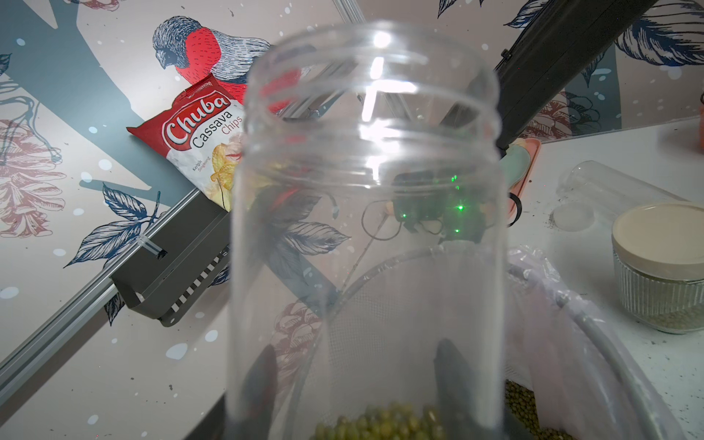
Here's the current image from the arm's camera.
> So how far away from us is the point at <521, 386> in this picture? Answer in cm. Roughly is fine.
The depth is 30 centimetres.
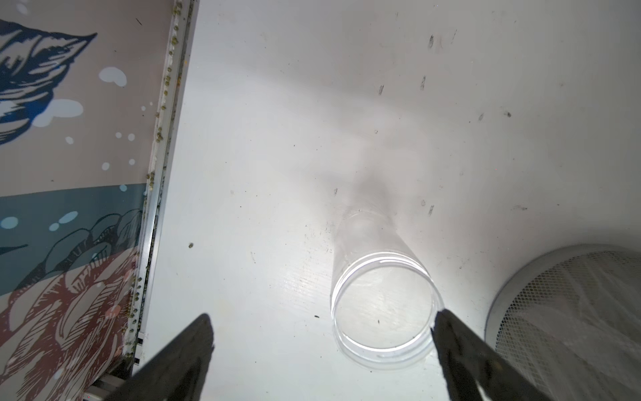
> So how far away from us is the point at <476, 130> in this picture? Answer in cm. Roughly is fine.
The depth is 22 centimetres.
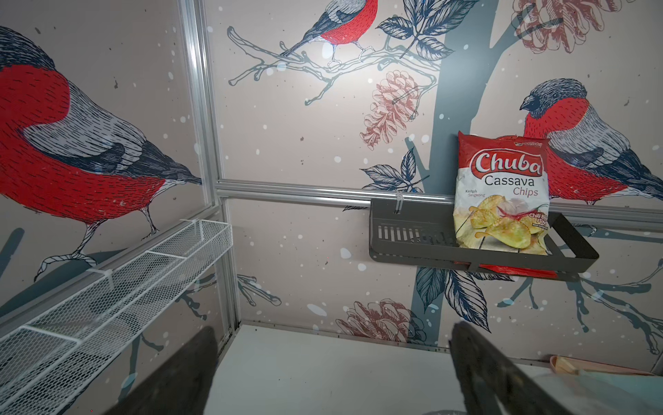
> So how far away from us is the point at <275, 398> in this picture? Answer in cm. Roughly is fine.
The depth is 54 centimetres.
